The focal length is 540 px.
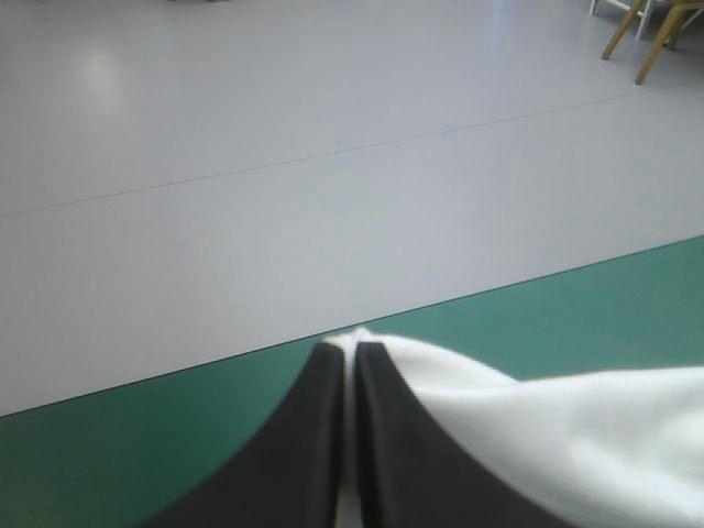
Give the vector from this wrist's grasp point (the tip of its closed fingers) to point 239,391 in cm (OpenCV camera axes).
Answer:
(-11.4, 12.9, 44.6)

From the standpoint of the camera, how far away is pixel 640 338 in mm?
611

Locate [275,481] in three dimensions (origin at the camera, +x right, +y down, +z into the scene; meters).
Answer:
(-0.009, 0.030, 0.067)

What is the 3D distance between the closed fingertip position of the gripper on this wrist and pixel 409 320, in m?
0.526

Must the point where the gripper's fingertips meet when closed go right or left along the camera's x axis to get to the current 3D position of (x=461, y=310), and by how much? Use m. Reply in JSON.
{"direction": "right", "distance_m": 0.134}

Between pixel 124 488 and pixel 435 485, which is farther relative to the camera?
pixel 124 488

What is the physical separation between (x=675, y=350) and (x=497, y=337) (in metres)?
0.188

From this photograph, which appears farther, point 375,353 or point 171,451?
point 171,451

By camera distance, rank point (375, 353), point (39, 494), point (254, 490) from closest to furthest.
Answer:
point (254, 490) < point (375, 353) < point (39, 494)

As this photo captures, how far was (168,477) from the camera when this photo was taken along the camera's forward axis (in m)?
0.494

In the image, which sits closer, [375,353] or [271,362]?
[375,353]

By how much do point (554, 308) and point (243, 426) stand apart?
14.89 inches

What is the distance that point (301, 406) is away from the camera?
89 millimetres

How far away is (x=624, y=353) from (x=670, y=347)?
54mm

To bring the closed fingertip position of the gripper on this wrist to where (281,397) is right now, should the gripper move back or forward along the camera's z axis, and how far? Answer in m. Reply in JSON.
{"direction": "forward", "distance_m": 0.436}

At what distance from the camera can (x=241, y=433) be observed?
1.728 feet

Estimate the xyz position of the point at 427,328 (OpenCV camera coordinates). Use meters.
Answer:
(0.092, 0.106, 0.627)

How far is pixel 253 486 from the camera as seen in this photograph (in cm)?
6.6

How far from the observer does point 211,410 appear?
0.549m

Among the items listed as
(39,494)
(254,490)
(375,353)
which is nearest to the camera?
(254,490)

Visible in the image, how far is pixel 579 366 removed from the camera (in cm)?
58.3

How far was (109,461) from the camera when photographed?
509mm

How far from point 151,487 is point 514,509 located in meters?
0.507

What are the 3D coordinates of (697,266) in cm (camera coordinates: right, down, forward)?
(43.9, 3.7, 68.9)

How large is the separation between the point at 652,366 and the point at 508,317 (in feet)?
0.499

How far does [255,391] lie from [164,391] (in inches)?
3.75

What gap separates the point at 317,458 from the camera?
0.074 metres
